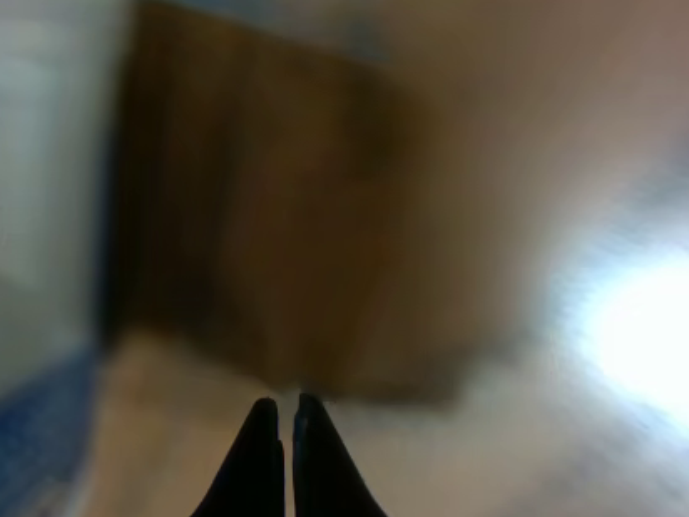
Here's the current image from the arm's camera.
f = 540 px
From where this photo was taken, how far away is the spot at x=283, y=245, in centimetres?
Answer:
9.6
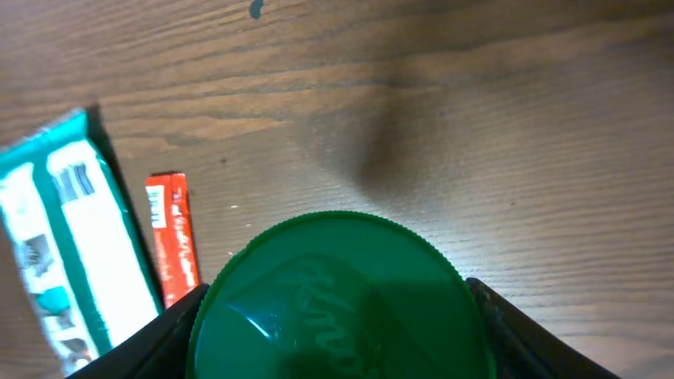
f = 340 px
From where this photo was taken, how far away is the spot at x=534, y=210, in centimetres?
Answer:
20.9
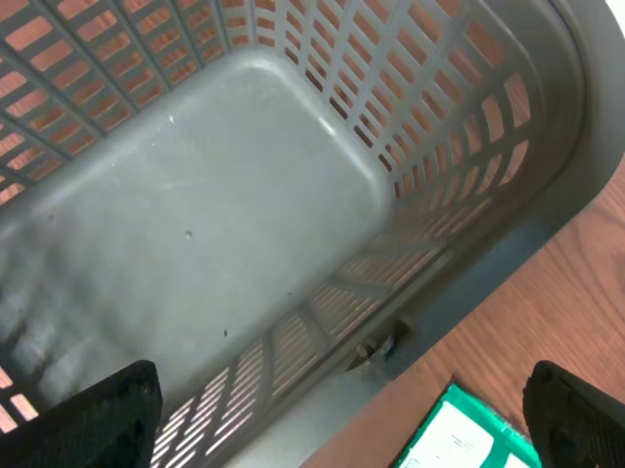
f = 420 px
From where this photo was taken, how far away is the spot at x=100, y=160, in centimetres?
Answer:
41.3
